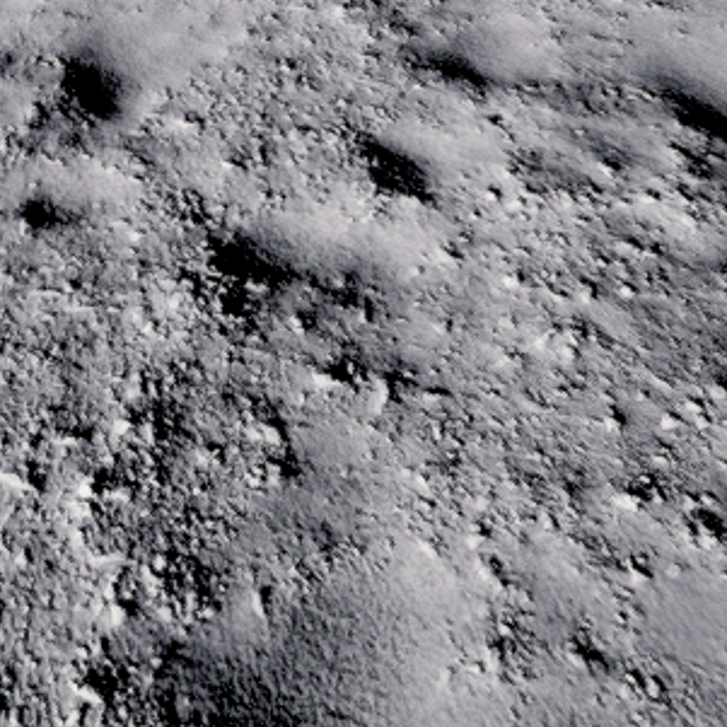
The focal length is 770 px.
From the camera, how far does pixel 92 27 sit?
5.70 m

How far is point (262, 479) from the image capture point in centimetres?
315

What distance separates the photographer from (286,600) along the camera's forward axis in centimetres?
284

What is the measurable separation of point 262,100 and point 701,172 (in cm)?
274

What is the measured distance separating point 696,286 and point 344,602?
219cm

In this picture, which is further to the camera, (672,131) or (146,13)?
(146,13)

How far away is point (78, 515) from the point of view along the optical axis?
3.12 meters

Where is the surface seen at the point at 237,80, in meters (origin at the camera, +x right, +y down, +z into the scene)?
(-0.86, -1.95, 5.08)

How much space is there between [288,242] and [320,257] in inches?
8.4

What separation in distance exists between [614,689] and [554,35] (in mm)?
4229

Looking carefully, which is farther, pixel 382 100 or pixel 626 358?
pixel 382 100

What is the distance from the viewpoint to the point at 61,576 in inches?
117

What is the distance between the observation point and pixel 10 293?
3959 millimetres

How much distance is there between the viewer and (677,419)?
3169 millimetres

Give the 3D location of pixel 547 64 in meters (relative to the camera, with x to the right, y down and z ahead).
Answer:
(1.24, -2.02, 4.91)

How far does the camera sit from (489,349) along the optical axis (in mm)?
3483

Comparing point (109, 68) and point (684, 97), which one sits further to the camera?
point (109, 68)

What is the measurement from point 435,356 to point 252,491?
99 centimetres

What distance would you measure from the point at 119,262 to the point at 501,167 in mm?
2163

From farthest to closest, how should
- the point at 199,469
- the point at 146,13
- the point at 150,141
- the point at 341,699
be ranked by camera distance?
the point at 146,13 > the point at 150,141 > the point at 199,469 > the point at 341,699

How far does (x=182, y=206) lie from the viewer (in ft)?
14.1

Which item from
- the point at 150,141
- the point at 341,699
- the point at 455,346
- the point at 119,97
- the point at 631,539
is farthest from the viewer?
the point at 119,97

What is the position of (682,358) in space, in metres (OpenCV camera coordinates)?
(1.39, -0.04, 3.36)
